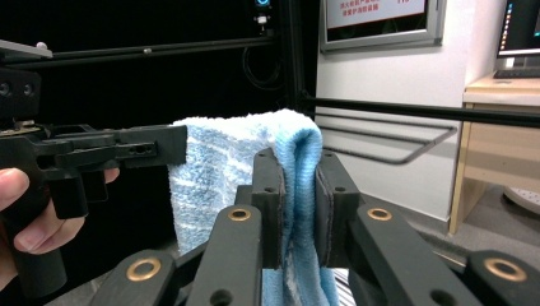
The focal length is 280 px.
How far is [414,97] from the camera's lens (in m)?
1.285

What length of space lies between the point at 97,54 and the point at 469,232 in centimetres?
180.0

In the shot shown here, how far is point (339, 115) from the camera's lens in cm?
164.3

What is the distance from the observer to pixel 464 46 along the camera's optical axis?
1.098 m

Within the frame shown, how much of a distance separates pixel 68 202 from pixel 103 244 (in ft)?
4.271

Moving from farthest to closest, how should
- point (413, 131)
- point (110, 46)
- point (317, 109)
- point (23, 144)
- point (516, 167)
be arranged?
point (317, 109)
point (413, 131)
point (516, 167)
point (110, 46)
point (23, 144)

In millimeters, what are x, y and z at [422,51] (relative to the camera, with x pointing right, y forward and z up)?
(671, 1208, 444)

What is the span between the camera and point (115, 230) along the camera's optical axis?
1255 millimetres

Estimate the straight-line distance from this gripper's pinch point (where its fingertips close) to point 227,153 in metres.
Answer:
0.062

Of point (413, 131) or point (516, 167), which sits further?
point (413, 131)

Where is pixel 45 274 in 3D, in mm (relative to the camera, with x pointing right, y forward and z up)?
(-150, 184, -82)

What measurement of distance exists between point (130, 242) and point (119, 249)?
0.054 meters

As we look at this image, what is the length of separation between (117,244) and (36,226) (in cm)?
130.8

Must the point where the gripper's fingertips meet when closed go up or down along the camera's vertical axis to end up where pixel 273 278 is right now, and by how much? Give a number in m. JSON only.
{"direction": "down", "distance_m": 0.034}

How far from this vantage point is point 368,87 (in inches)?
56.41

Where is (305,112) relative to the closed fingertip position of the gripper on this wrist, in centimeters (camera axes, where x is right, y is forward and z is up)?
(18.6, 141.0, 22.6)

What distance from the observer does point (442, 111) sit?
96.2 cm

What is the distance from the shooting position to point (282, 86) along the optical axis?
1584 millimetres

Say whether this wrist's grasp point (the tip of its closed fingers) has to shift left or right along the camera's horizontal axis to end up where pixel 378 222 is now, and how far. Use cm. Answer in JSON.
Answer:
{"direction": "right", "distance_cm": 1.7}

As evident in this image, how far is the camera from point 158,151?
173 mm

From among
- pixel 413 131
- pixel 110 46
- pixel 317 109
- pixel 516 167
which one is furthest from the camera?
pixel 317 109

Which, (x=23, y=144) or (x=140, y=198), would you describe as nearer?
(x=23, y=144)

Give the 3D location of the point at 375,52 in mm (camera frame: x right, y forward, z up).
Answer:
(520, 1358, 492)

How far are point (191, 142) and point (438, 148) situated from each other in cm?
140.0

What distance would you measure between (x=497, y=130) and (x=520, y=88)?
0.607 ft

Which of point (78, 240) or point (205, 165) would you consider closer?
point (205, 165)

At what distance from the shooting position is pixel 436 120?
1.270 m
